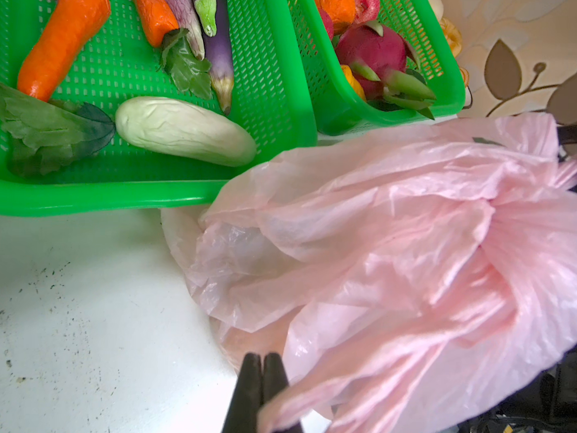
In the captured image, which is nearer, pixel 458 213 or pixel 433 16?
pixel 458 213

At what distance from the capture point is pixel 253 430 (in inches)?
2.47

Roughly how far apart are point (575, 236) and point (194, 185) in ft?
0.604

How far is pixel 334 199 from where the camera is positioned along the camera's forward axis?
124 millimetres

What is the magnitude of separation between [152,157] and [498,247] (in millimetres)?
266

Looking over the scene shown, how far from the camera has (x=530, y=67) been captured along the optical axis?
1.866ft

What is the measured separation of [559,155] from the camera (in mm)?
149

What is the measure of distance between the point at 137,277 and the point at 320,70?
271mm

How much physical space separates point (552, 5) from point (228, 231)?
71.3cm

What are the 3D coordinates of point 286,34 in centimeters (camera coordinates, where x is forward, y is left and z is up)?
(26.2, 0.3, 16.2)

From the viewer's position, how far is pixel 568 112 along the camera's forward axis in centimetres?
54.6

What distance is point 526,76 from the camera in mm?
577

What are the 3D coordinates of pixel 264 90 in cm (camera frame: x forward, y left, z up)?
(28.0, 2.6, 12.0)

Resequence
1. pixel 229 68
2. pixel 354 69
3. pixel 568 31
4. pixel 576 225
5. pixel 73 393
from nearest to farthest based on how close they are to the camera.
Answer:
pixel 576 225
pixel 73 393
pixel 229 68
pixel 354 69
pixel 568 31

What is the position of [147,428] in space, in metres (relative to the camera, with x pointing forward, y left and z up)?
(0.210, 0.111, -0.155)

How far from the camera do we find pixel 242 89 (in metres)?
0.306

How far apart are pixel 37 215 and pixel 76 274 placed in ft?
0.312

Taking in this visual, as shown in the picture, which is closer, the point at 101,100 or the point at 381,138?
the point at 381,138

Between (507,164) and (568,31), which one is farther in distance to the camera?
(568,31)

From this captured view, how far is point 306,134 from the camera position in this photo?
246 millimetres

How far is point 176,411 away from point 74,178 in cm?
20.2

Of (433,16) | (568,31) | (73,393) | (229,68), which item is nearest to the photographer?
(73,393)

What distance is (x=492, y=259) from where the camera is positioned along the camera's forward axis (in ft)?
0.374
